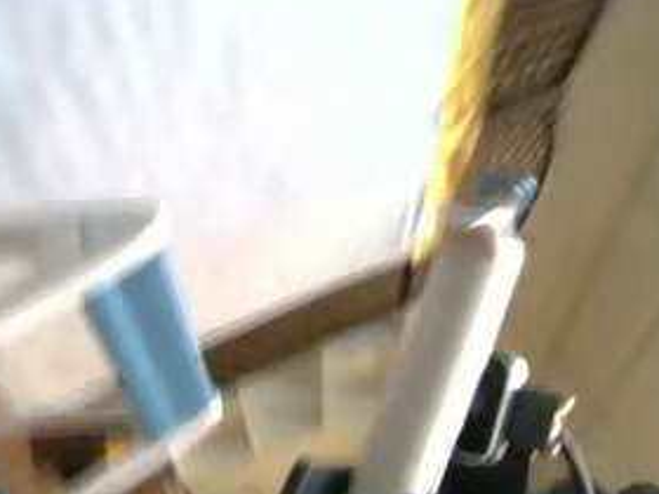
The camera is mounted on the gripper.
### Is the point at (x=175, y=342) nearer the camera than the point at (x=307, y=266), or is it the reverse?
The point at (x=175, y=342).

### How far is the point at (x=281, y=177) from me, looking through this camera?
0.977 metres.

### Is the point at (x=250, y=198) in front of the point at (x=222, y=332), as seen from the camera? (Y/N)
Y.

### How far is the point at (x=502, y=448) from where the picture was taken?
0.279 metres.

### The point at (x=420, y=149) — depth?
1.073 metres.

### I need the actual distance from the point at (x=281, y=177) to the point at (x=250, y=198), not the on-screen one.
0.049 metres.

